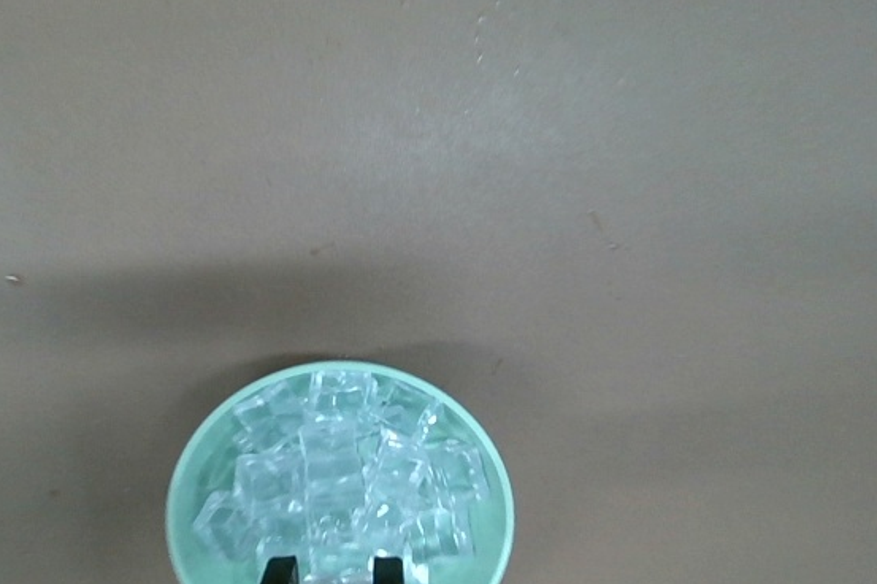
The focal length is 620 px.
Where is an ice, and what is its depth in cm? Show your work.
Location: (224, 527)
Edge pixels: (201, 512), (255, 541)
Size in pixels = √((255 - 201)² + (541 - 512)²) = 61 px
Actual size ≈ 2.6 cm
Distance from the camera = focal length · actual size / size in pixels = 620 · 2.6 / 61 = 26.4 cm
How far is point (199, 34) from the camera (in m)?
0.241
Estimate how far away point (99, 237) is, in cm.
25.9
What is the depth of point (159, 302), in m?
0.266
